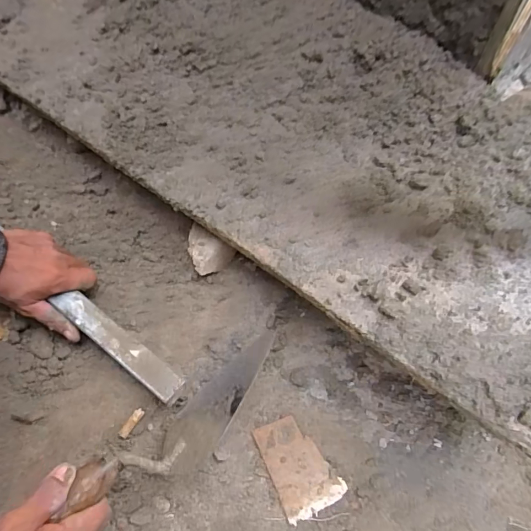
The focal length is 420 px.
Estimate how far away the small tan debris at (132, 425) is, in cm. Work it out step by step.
Edges: (142, 409), (120, 438)
Actual size ≈ 3.8 cm
Size in pixels = √((142 − 120)² + (438 − 409)²) = 36 px
Depth = focal length × actual size ÷ size in pixels = 420 × 3.8 ÷ 36 = 44.3 cm
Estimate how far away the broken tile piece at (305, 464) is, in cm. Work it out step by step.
Edges: (278, 419), (317, 516)
Actual size ≈ 11.0 cm
Size in pixels = √((317 − 278)² + (516 − 419)²) = 105 px
Depth = focal length × actual size ÷ size in pixels = 420 × 11.0 ÷ 105 = 44.0 cm
